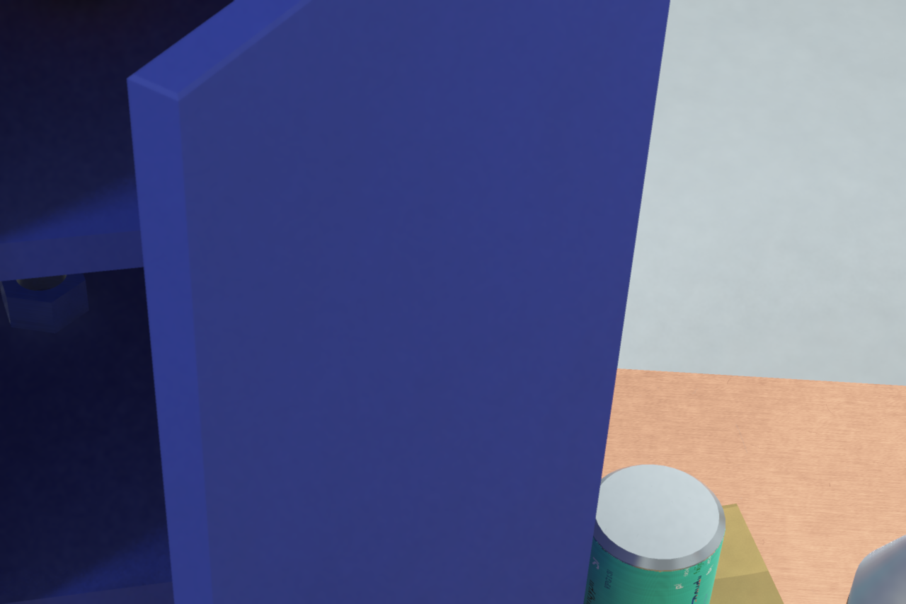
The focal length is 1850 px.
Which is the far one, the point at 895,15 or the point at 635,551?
point at 895,15

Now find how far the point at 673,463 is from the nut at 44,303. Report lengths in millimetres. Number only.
434

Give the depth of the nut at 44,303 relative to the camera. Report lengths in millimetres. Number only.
887

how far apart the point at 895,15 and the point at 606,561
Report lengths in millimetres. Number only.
2037

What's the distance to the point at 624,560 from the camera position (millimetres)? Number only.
948

